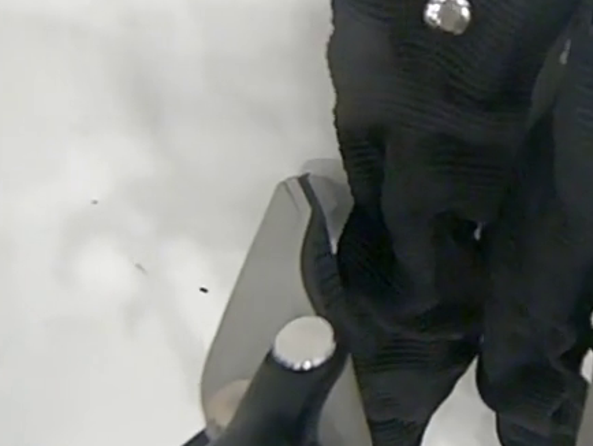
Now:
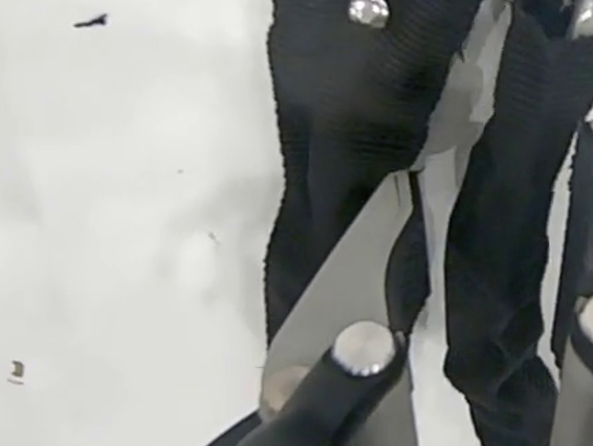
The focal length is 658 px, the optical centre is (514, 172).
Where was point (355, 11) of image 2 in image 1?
moved
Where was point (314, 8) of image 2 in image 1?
moved
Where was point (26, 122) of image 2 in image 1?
out of view
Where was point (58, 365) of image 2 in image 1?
out of view
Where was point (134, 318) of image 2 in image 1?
[67, 352]
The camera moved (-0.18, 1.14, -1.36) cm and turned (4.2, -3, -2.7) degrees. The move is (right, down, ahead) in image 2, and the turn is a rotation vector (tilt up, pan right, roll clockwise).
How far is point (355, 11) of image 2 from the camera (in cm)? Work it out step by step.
In image 1: it moved, so can't triangulate
Depth by eye ≈ 10.7 cm
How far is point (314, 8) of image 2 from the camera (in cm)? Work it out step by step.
In image 1: it moved, so can't triangulate
Depth by eye ≈ 10.9 cm
